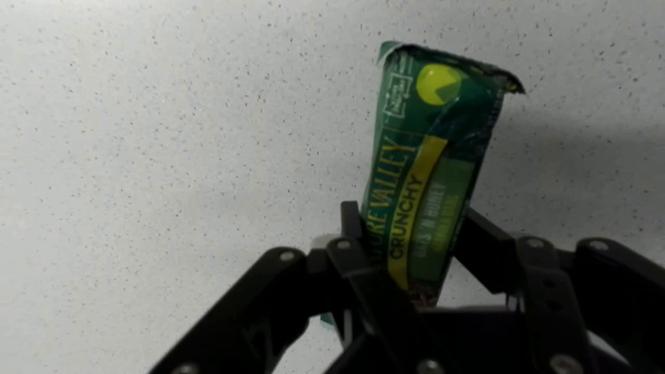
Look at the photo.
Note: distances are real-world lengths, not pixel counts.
distance the point at 398,255 to the point at 410,188: 27mm
the point at 427,136 camera distance: 123mm
the point at 293,179 distance from lens: 342mm
